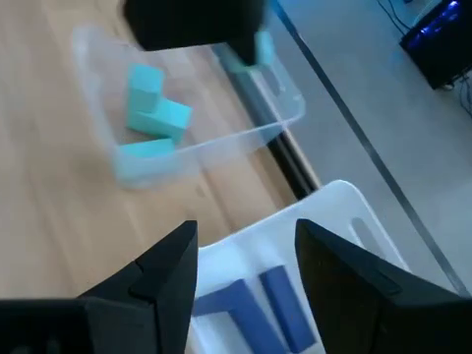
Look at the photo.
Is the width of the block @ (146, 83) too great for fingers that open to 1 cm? yes
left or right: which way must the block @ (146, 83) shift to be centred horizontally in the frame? right
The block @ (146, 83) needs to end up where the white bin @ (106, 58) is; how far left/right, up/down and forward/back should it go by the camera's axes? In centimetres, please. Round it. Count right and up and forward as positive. -6, 5, 8
